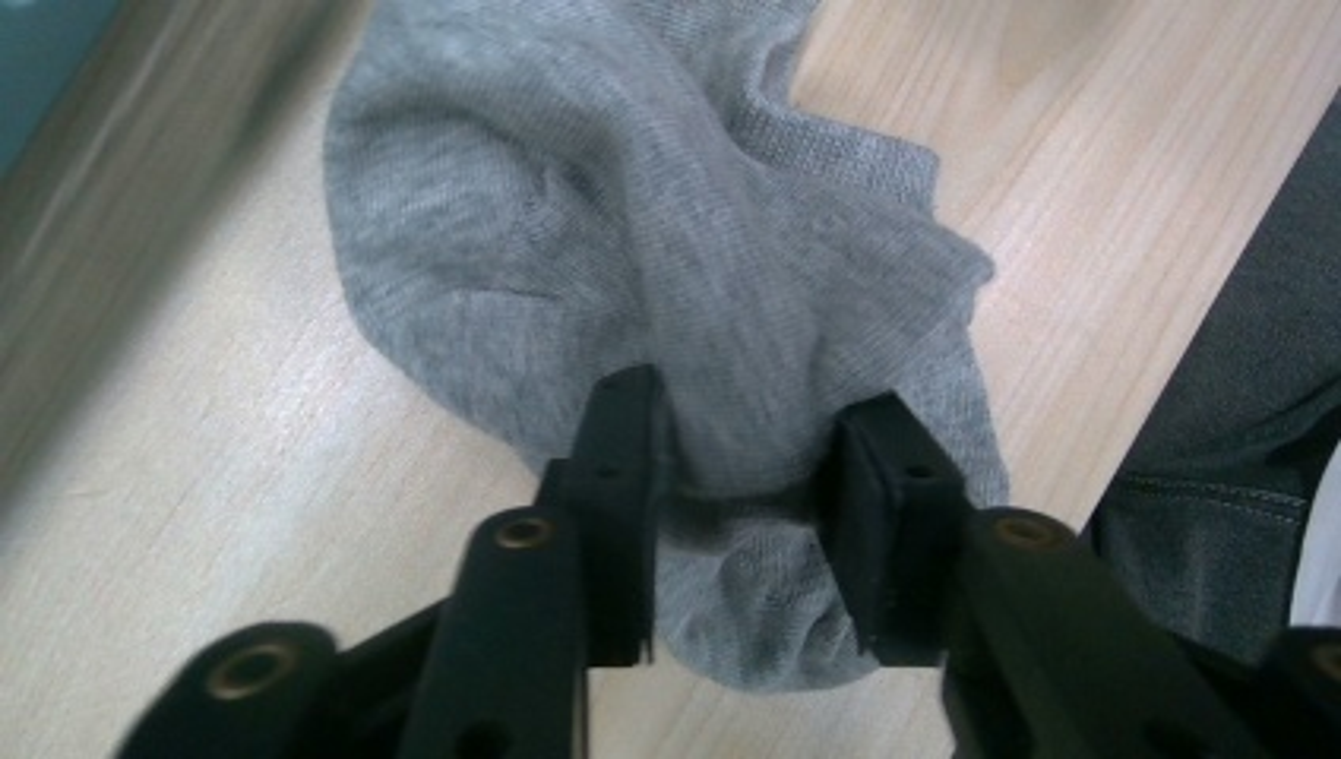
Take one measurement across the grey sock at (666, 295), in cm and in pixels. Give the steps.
True span ≈ 7.0 cm
Endpoints: (513, 445), (839, 127)
Span in pixels = √((839 - 513)² + (445 - 127)²) = 455 px
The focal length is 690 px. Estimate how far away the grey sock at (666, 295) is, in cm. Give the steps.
Distance = focal length · true span / span in pixels = 690 · 7.0 / 455 = 10.6 cm
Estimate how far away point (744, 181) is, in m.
0.098
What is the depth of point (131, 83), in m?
0.112
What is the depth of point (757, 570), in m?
0.109
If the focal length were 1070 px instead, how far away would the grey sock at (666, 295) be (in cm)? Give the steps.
Distance = focal length · true span / span in pixels = 1070 · 7.0 / 455 = 16.5 cm
